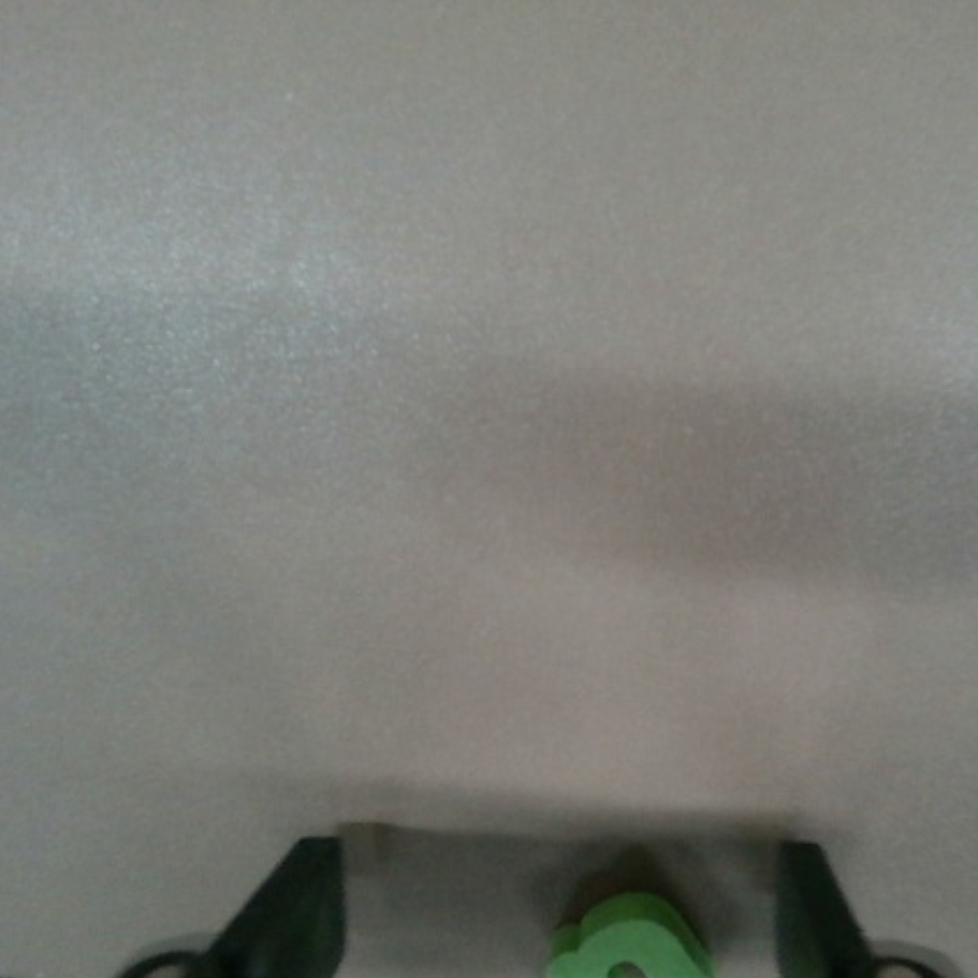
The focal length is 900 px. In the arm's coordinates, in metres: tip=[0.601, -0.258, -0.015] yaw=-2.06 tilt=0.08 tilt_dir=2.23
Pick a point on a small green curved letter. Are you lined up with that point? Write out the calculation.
Small green curved letter: pixel (636, 928)
Where the gripper would land: (558, 905)
Error right in the picture: about 0.015 m
Error up in the picture: about 0.006 m, after correcting for the viewing angle (in raw pixels, the point is below the landing spot)
Picture right, in the arm's axes = (cos(yaw), sin(yaw)) = (cos(-2.06), sin(-2.06)) = (-0.470, -0.883)
Picture up, in the arm's axes = (-sin(yaw), cos(yaw)) = (0.883, -0.470)
Move = error right * picture right + error up * picture up = 0.015 * (-0.470, -0.883) + 0.006 * (0.883, -0.470) = (-0.002, -0.016) m
Target = tip + move = (0.601, -0.258) + (-0.002, -0.016) = (0.599, -0.274) m
Length of the move = sqrt((-0.002)^2 + (-0.016)^2) = 0.016 m
Lined up (within 0.02 m)? 0.016 < 0.02, so yes
